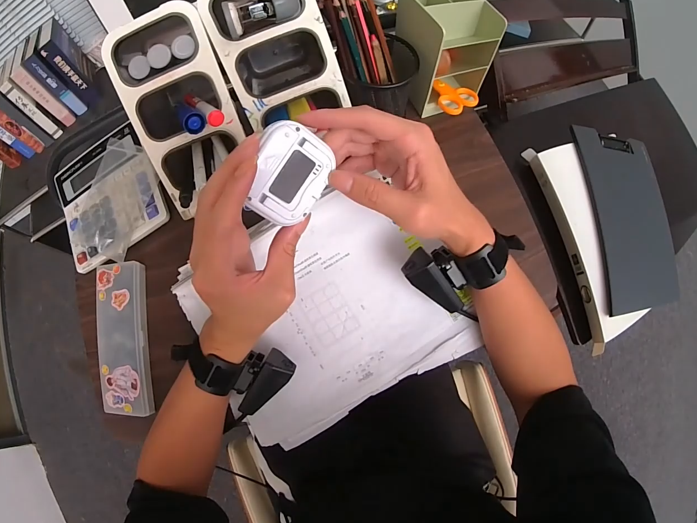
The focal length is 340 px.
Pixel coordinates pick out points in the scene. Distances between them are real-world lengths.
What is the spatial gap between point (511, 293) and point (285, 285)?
0.195 meters

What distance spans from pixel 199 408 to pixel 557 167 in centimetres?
58.4

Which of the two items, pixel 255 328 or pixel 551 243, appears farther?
pixel 551 243

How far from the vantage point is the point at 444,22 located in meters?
0.284

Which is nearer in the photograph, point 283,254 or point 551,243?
point 283,254

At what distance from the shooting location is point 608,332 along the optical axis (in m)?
0.416

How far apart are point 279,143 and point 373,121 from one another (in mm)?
66

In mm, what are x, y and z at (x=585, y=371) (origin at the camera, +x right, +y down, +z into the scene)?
(924, 428, 1042)

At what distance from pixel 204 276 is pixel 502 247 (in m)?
0.239

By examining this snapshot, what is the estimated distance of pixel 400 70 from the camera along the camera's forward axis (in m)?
0.393

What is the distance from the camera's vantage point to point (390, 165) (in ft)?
0.910

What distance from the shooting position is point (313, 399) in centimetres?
33.1

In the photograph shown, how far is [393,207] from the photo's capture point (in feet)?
0.741

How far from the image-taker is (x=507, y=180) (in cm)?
39.0

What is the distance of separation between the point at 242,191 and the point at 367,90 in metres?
0.230

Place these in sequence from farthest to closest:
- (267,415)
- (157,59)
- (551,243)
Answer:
(551,243), (267,415), (157,59)

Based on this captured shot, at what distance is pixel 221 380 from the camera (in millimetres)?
268

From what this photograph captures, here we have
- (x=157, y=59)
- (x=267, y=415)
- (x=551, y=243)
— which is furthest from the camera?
(x=551, y=243)

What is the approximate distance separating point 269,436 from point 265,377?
82mm

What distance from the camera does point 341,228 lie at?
1.187ft

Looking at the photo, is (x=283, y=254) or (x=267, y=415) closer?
(x=283, y=254)

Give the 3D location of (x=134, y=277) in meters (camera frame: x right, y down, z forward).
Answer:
(-0.247, 0.022, 0.344)

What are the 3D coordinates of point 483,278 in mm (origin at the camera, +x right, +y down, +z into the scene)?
(117, 16, 281)
